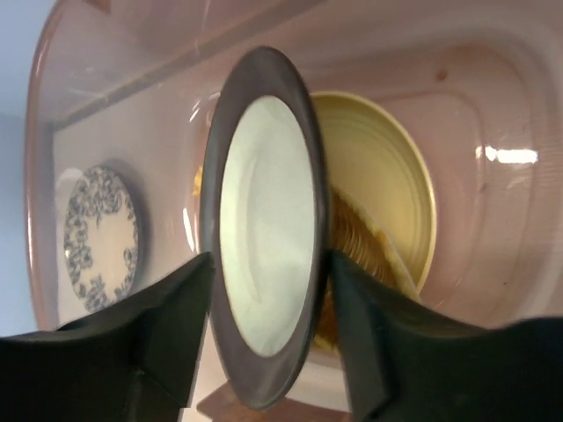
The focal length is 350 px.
The depth gap between the ribbed orange-tan plate at (352, 242) and the farther yellow plate at (387, 167) is 5.8 cm.
The camera depth at point (72, 308) is 58.7 cm.
Along the optical axis, point (50, 134) is offset behind point (123, 79) by 19.4 cm.
